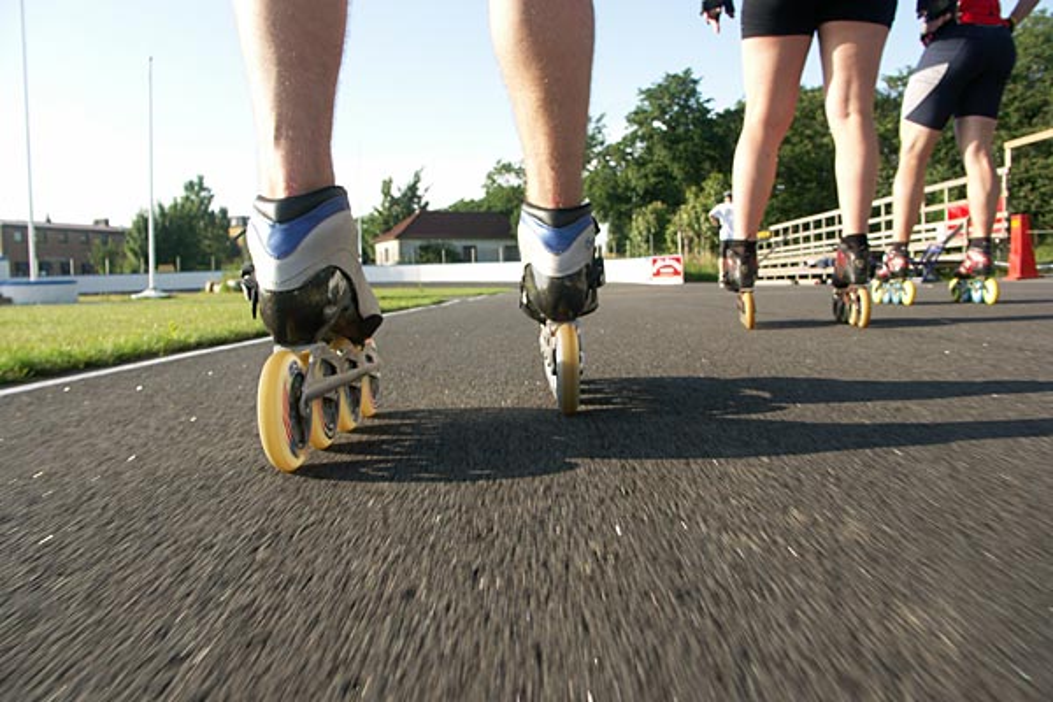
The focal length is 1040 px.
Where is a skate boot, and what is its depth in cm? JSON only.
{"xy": [309, 323], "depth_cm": 105.0}
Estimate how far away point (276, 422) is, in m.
1.013
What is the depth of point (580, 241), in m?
1.112
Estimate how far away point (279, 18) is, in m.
1.059
